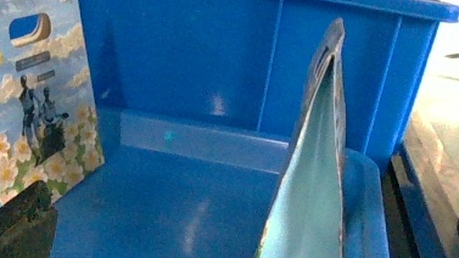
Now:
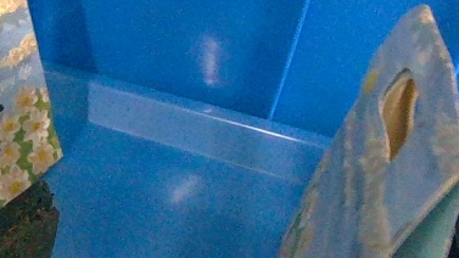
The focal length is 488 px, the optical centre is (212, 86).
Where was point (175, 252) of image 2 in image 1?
[192, 218]
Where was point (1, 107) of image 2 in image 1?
[67, 115]
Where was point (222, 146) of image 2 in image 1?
[222, 153]
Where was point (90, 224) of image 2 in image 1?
[128, 201]
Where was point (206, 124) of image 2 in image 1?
[210, 137]
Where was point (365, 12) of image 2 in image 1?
[314, 42]
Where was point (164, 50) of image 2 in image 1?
[177, 83]
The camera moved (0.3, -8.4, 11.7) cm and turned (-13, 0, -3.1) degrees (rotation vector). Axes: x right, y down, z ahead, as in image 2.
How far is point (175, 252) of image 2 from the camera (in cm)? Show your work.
Match in image 1: (192, 218)
Lens distortion: small
Without the rotation = (192, 218) rotated by (13, 0, 3.1) degrees = (189, 103)
Parallax in y = 103 - 252 = -149 px
Pixels from centre = 103 - 86 = 17 px
Depth = (focal length * move down - pixels from centre * move ahead) / parallax = (488 * (-8.4) - 17 * 11.7) / (-149) = (-4099.2 - 198.9) / (-149) = -4298.1 / (-149) = 28.8 cm
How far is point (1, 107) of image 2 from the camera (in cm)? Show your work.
Match in image 1: (67, 115)
Lens distortion: small
Without the rotation = (67, 115) rotated by (13, 0, 3.1) degrees = (67, -5)
Parallax in y = -5 - 107 = -112 px
Pixels from centre = -5 - 86 = -91 px
Depth = (focal length * move down - pixels from centre * move ahead) / parallax = (488 * (-8.4) - (-91) * 11.7) / (-112) = (-4099.2 - (-1064.7)) / (-112) = -3034.5 / (-112) = 27.1 cm
